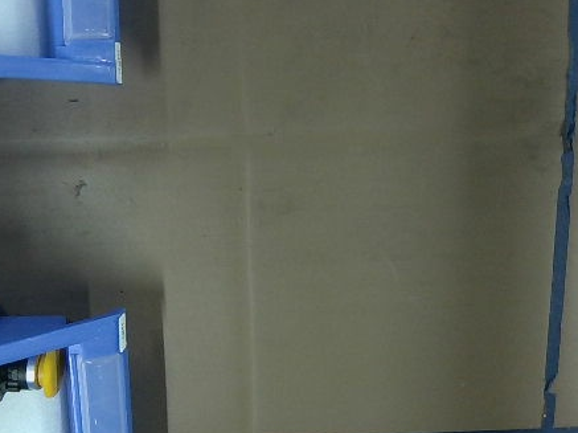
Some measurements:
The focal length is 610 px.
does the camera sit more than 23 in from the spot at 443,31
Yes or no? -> No.
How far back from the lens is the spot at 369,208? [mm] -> 456 mm.
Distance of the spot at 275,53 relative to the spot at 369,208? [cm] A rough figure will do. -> 13 cm.
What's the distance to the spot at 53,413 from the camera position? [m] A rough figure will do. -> 0.44 m.
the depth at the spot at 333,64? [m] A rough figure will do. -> 0.44 m.
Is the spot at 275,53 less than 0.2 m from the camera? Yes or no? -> No.
